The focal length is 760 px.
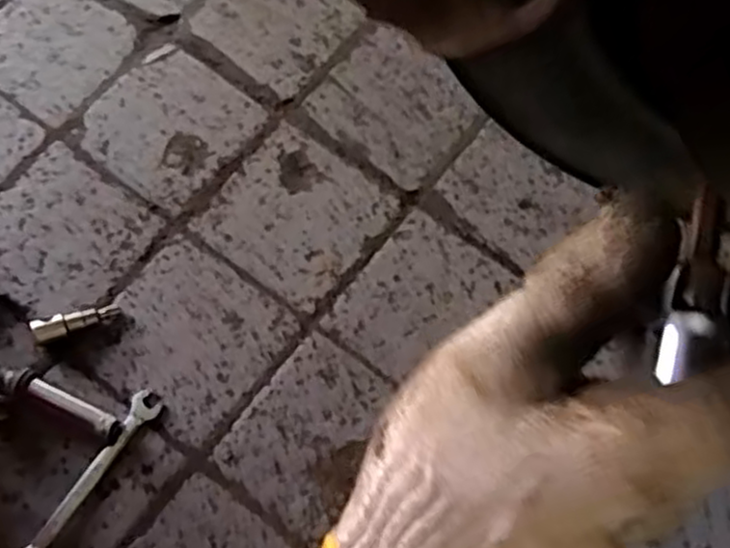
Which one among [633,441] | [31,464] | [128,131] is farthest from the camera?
[128,131]

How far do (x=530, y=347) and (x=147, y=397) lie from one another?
48.1 centimetres

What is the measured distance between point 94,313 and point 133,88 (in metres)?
0.240

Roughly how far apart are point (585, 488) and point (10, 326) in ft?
1.897

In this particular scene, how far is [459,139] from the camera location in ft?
2.504

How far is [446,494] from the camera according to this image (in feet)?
0.703

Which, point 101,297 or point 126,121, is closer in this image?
point 101,297

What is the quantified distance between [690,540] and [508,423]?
0.495 m

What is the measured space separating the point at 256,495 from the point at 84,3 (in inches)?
20.96

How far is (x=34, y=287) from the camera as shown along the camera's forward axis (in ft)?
2.170

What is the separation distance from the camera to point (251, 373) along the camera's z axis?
0.643m

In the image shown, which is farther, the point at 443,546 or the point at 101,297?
the point at 101,297

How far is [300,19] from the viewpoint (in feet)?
2.631

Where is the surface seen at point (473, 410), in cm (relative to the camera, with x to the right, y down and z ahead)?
(3.0, 3.8, 21.2)

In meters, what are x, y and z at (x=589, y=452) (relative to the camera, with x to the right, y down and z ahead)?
(0.058, 0.047, 0.202)

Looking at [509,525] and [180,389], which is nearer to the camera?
[509,525]

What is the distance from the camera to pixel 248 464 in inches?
24.23

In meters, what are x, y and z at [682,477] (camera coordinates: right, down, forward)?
(0.081, 0.053, 0.201)

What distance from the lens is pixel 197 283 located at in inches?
26.69

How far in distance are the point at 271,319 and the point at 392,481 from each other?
452 millimetres

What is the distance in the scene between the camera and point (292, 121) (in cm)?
75.3

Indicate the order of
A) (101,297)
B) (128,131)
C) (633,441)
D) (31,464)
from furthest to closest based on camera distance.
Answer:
(128,131) > (101,297) > (31,464) > (633,441)

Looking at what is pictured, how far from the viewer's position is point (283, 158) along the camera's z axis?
28.96 inches
